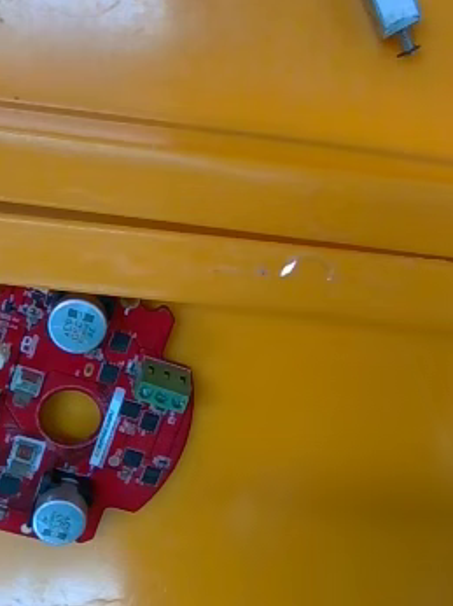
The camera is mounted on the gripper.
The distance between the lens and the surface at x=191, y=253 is 14.6 centimeters.
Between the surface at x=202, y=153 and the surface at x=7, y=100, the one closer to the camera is the surface at x=202, y=153.
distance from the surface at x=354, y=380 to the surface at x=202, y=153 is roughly 10.3 centimeters
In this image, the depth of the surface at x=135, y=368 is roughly 21.2 centimeters.
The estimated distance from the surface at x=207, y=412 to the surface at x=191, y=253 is 8.9 centimeters.
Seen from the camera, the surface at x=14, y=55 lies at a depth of 19.9 centimeters.
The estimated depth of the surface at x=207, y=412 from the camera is 22.2 centimeters.
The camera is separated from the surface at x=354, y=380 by 21.8 centimeters.
